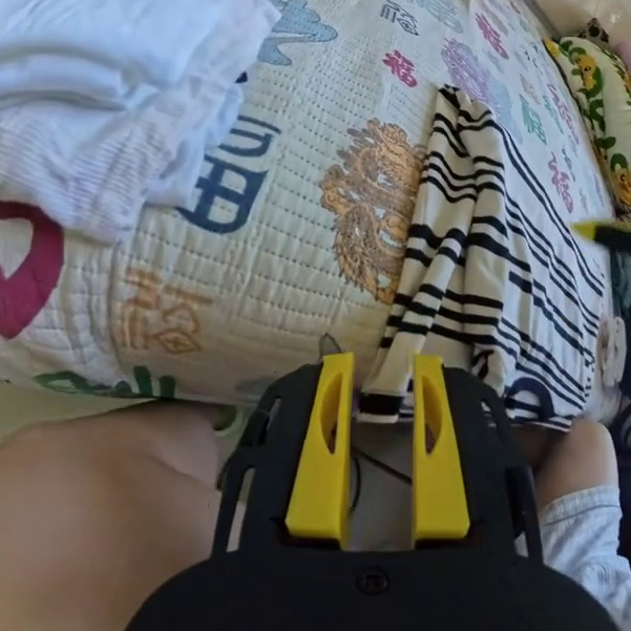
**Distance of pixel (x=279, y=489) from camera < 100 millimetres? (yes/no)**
yes

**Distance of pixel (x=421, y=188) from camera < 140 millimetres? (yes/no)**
no

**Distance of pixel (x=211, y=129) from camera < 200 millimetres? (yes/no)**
yes

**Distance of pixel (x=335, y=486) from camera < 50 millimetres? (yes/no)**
no

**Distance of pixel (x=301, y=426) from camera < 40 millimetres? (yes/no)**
no

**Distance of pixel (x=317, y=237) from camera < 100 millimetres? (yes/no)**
no

